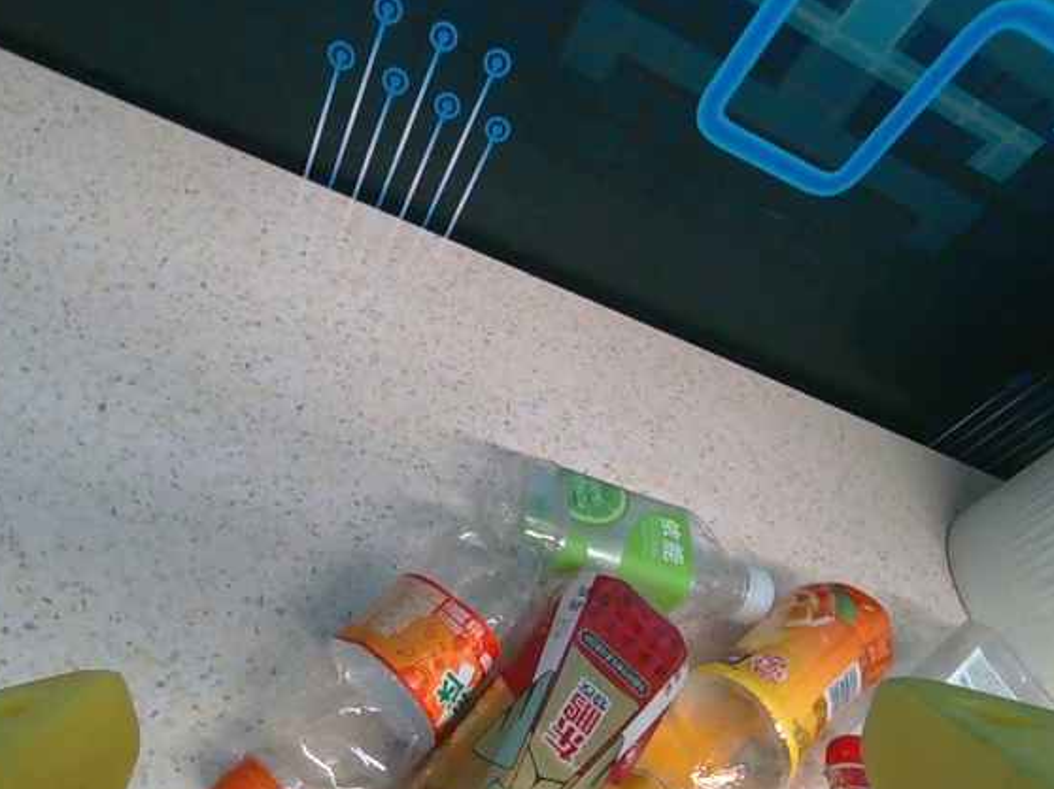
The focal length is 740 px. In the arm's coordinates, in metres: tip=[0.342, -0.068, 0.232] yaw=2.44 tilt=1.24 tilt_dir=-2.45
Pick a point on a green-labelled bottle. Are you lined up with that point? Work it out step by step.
Green-labelled bottle: at (628, 540)
Spot straight below the gripper: below the image
Error right in the image ≈ 0.147 m
Error up in the image ≈ 0.166 m
Image right, in the arm's axes = (cos(yaw), sin(yaw)) = (cos(2.44), sin(2.44)) = (-0.764, 0.645)
Image up, in the arm's axes = (-sin(yaw), cos(yaw)) = (-0.645, -0.764)
Move = error right × image right + error up × image up = 0.147 × (-0.764, 0.645) + 0.166 × (-0.645, -0.764) = (-0.219, -0.032) m
Target = tip + move = (0.342, -0.068) + (-0.219, -0.032) = (0.123, -0.100) m
Length of the move = √((-0.219)² + (-0.032)²) = 0.221 m
Lined up (within 0.02 m)? 0.221 ≥ 0.02, so no
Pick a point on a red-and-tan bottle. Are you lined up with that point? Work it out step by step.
Red-and-tan bottle: at (556, 738)
Spot straight below the gripper: below the image
Error right in the image ≈ 0.098 m
Error up in the image ≈ 0.061 m
Image right, in the arm's axes = (cos(yaw), sin(yaw)) = (cos(2.44), sin(2.44)) = (-0.764, 0.645)
Image up, in the arm's axes = (-sin(yaw), cos(yaw)) = (-0.645, -0.764)
Move = error right × image right + error up × image up = 0.098 × (-0.764, 0.645) + 0.061 × (-0.645, -0.764) = (-0.114, 0.017) m
Target = tip + move = (0.342, -0.068) + (-0.114, 0.017) = (0.228, -0.051) m
Length of the move = √((-0.114)² + 0.017²) = 0.115 m
Lined up (within 0.02 m)? 0.115 ≥ 0.02, so no
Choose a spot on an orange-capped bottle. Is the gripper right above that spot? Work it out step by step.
Orange-capped bottle: at (393, 682)
Spot straight below the gripper: below the image
Error right in the image ≈ 0.039 m
Error up in the image ≈ 0.076 m
Image right, in the arm's axes = (cos(yaw), sin(yaw)) = (cos(2.44), sin(2.44)) = (-0.764, 0.645)
Image up, in the arm's axes = (-sin(yaw), cos(yaw)) = (-0.645, -0.764)
Move = error right × image right + error up × image up = 0.039 × (-0.764, 0.645) + 0.076 × (-0.645, -0.764) = (-0.079, -0.033) m
Target = tip + move = (0.342, -0.068) + (-0.079, -0.033) = (0.263, -0.101) m
Length of the move = √((-0.079)² + (-0.033)²) = 0.086 m
Lined up (within 0.02 m)? 0.086 ≥ 0.02, so no
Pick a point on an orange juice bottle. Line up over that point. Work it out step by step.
Orange juice bottle: at (762, 703)
Spot straight below the gripper: below the image
Error right in the image ≈ 0.204 m
Error up in the image ≈ 0.094 m
Image right, in the arm's axes = (cos(yaw), sin(yaw)) = (cos(2.44), sin(2.44)) = (-0.764, 0.645)
Image up, in the arm's axes = (-sin(yaw), cos(yaw)) = (-0.645, -0.764)
Move = error right × image right + error up × image up = 0.204 × (-0.764, 0.645) + 0.094 × (-0.645, -0.764) = (-0.216, 0.060) m
Target = tip + move = (0.342, -0.068) + (-0.216, 0.060) = (0.126, -0.008) m
Length of the move = √((-0.216)² + 0.060²) = 0.224 m
Lined up to begin with (within 0.02 m)? 0.224 ≥ 0.02, so no
